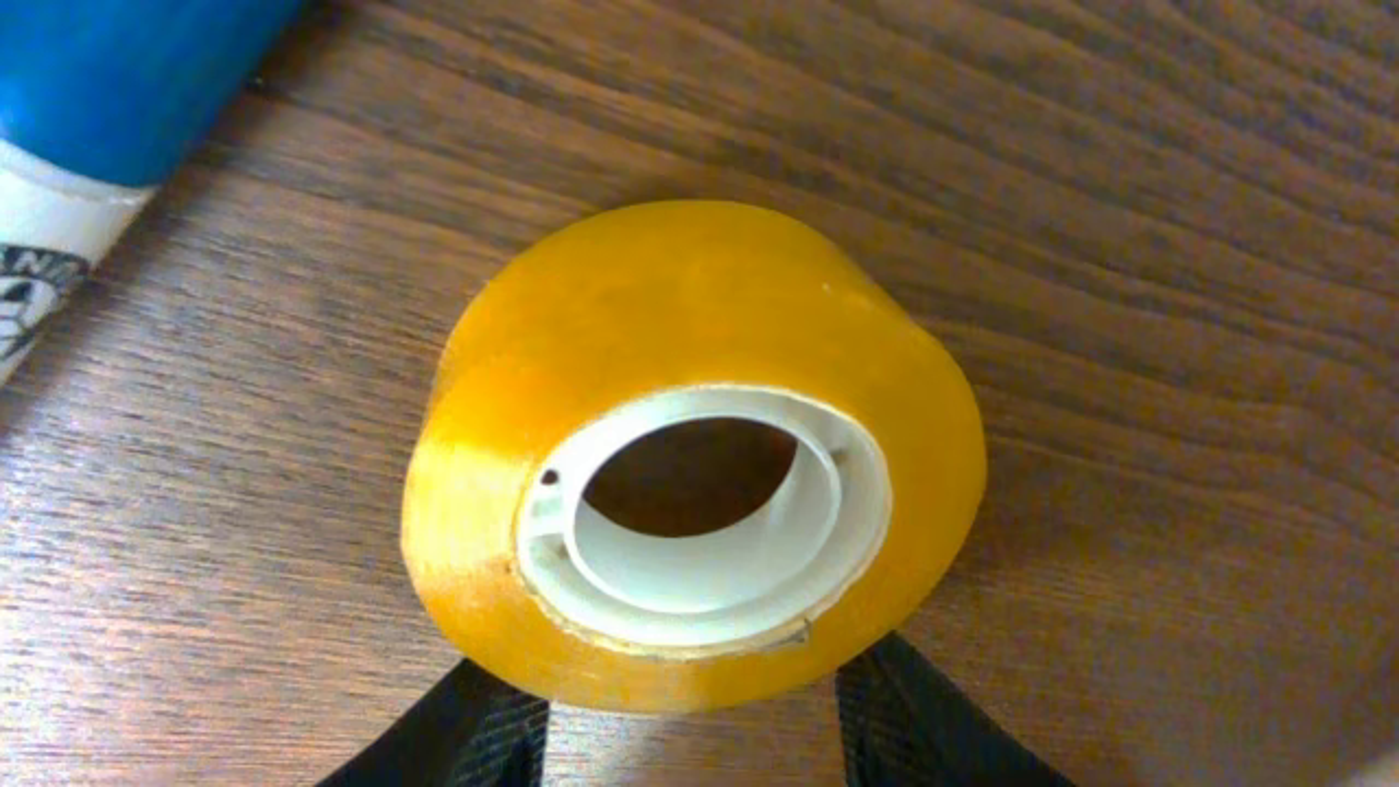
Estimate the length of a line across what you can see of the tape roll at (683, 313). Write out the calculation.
True size: about 5.6 cm
Edges: (483, 290), (861, 650)
Size in pixels = sqrt((861 - 483)^2 + (650 - 290)^2) = 522 px
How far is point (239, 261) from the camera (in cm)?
6.6
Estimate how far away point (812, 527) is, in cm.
7.4
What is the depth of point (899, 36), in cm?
6.6
